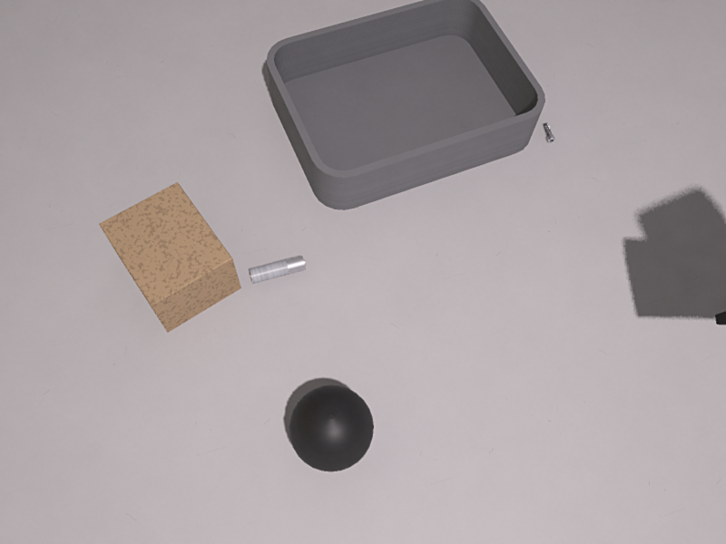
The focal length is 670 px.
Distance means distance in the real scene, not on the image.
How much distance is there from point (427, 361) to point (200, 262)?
0.214 m

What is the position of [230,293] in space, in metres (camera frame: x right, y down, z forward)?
(-0.120, 0.019, 0.609)

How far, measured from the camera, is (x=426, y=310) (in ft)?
2.006

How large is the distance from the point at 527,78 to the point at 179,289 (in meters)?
0.397

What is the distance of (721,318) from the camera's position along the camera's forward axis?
1.683 ft

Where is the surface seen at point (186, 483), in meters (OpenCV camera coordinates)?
(-0.141, 0.170, 0.535)

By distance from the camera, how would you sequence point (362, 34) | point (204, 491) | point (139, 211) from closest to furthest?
point (204, 491) < point (139, 211) < point (362, 34)

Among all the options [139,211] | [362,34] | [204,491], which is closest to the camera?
[204,491]

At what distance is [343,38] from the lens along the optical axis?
70.4 cm

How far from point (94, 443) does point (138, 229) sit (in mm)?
181

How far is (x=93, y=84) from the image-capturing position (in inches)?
28.23

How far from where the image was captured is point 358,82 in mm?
728

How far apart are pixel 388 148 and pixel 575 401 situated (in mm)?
308

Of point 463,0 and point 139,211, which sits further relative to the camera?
point 463,0

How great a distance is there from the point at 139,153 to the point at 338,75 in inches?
8.99

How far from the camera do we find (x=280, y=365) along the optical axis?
583 millimetres

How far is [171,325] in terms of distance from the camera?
23.06 inches

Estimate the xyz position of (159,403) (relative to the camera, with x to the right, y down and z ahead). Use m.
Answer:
(-0.172, 0.111, 0.564)

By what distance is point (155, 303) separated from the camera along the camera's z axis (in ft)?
1.774

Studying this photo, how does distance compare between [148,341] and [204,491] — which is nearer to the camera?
[204,491]

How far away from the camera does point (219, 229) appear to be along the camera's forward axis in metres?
0.642

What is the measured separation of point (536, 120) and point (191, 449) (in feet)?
1.462

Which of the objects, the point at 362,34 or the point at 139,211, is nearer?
the point at 139,211
